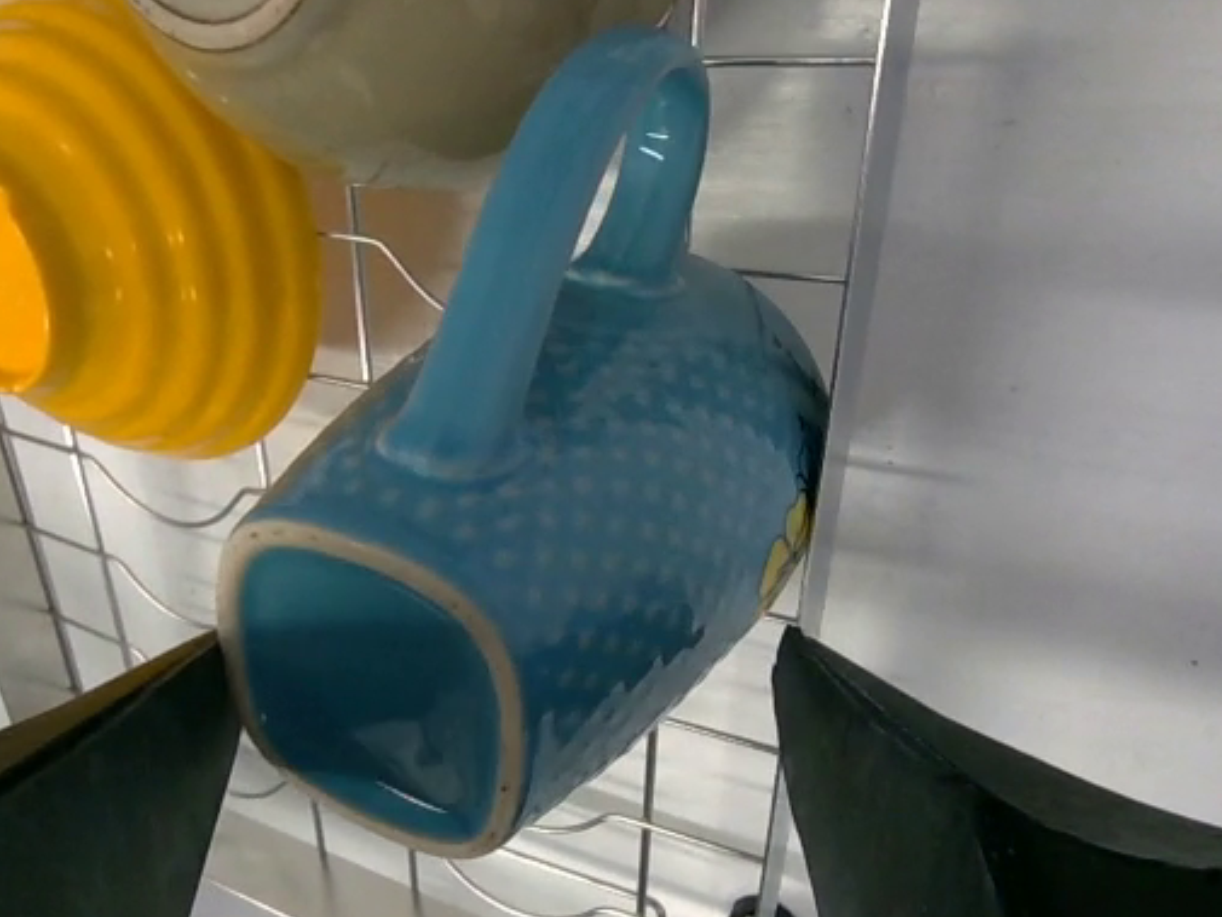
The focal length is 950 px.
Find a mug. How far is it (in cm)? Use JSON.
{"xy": [506, 560], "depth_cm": 11.2}
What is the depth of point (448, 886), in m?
0.399
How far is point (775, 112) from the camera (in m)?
0.212
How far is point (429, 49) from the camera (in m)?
0.149
